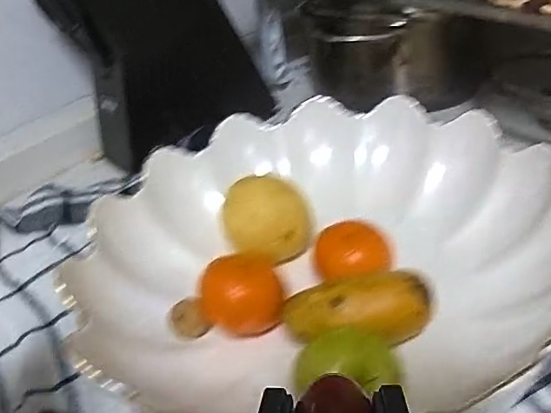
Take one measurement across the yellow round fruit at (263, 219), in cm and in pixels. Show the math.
Actual span ~ 5.3 cm
Endpoints: (223, 222), (310, 216)
Apparent span = sqrt((310 - 223)**2 + (222 - 216)**2) = 87 px
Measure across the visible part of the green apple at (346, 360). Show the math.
Actual span ~ 4.3 cm
Endpoints: (296, 362), (397, 359)
Apparent span = sqrt((397 - 296)**2 + (362 - 359)**2) = 101 px
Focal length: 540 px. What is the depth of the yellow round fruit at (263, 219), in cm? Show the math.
Depth = focal length * actual span / apparent span = 540 * 5.3 / 87 = 32.9 cm
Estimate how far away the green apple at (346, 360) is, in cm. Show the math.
Depth = focal length * actual span / apparent span = 540 * 4.3 / 101 = 23.0 cm
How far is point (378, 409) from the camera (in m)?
0.109
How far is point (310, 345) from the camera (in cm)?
22.9
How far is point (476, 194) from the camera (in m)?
0.345
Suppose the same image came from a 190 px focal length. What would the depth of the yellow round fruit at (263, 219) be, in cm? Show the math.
Depth = focal length * actual span / apparent span = 190 * 5.3 / 87 = 11.6 cm
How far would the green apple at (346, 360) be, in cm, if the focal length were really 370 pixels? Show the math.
Depth = focal length * actual span / apparent span = 370 * 4.3 / 101 = 15.8 cm
